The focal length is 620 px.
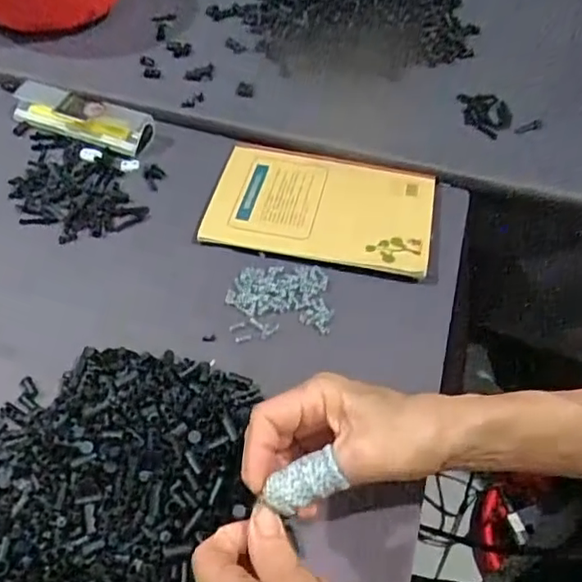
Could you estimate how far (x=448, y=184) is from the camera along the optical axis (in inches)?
25.04

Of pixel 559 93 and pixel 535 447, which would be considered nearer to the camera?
pixel 535 447

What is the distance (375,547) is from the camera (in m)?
0.39

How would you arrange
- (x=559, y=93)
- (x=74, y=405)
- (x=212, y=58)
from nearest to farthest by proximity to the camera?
(x=74, y=405), (x=212, y=58), (x=559, y=93)

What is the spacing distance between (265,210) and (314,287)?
0.10 meters

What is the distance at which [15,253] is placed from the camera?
1.905ft

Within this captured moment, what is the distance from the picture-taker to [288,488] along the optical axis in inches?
12.85

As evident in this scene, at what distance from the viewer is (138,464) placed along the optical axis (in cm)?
40.5

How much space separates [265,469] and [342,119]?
63.8cm

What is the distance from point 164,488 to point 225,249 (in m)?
0.23

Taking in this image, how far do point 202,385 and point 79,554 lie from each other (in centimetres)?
13.8

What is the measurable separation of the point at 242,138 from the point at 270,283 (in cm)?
21.8

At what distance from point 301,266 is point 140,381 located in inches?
6.92

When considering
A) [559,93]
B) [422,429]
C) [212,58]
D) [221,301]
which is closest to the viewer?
[422,429]

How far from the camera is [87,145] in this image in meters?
0.66

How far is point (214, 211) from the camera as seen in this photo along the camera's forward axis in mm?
575

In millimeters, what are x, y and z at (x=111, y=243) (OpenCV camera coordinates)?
(-167, -45, 575)

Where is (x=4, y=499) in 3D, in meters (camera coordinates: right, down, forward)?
(-0.185, 0.135, 0.399)

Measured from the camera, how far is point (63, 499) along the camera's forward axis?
0.39m

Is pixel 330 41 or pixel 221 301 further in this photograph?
pixel 330 41

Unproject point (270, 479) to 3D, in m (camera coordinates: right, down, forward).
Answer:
(-0.011, 0.100, 0.328)

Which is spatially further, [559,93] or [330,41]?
[559,93]

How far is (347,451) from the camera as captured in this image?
0.32 meters
